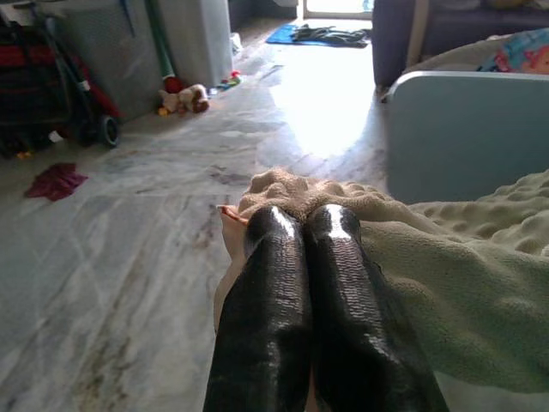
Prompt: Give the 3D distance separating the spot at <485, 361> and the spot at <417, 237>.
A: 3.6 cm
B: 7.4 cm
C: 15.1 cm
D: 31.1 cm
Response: A

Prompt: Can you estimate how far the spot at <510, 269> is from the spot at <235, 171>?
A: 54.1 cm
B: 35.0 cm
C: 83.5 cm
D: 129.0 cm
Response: D

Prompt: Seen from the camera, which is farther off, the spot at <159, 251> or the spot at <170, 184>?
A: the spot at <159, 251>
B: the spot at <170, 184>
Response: B

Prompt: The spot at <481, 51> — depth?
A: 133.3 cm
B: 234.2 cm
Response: A

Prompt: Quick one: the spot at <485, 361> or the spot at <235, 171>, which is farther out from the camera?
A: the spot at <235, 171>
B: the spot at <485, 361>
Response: A

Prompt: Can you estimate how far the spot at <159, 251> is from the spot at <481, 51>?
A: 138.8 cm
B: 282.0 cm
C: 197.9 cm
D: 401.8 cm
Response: A

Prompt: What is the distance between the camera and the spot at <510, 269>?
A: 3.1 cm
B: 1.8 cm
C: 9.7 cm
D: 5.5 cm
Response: C

